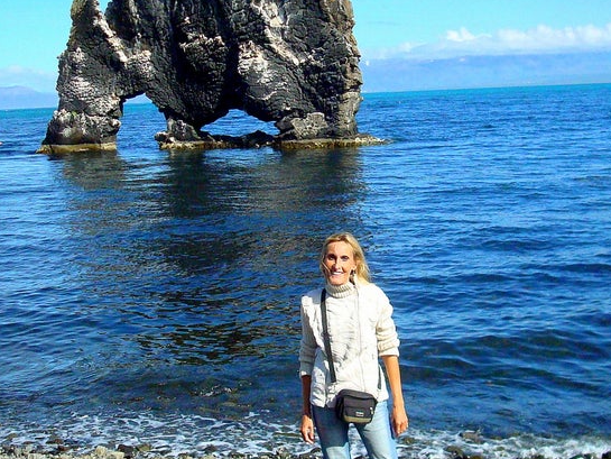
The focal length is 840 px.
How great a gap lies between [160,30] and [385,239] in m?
39.8

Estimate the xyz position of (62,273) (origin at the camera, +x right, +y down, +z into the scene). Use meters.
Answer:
(-6.85, 1.23, 23.61)

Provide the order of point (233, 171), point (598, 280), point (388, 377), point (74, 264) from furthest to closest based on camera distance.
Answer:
point (233, 171)
point (74, 264)
point (598, 280)
point (388, 377)

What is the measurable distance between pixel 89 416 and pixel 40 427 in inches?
29.0

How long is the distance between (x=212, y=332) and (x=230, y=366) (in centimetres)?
229

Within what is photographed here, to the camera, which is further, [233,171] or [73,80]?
[73,80]

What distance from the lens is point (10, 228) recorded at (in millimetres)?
32100

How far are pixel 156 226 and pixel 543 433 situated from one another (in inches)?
830

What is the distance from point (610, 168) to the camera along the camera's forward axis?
4331cm

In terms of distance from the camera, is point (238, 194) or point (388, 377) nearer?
point (388, 377)

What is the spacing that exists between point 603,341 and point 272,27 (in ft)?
150

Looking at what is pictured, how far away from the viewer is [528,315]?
1726 centimetres

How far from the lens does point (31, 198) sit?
4065 centimetres

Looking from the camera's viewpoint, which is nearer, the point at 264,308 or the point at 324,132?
the point at 264,308

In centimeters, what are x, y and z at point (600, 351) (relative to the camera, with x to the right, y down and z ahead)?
(528, 219, 1511)

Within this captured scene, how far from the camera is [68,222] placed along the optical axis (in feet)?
106

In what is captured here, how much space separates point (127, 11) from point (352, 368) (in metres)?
58.8

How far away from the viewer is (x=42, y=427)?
12733 mm

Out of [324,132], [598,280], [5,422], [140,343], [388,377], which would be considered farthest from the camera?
[324,132]

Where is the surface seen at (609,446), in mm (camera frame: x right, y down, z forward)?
(4054, 2888, 11265)

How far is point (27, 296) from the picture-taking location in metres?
21.0

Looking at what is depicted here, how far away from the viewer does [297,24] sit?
190ft

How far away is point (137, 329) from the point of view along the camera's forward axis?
698 inches
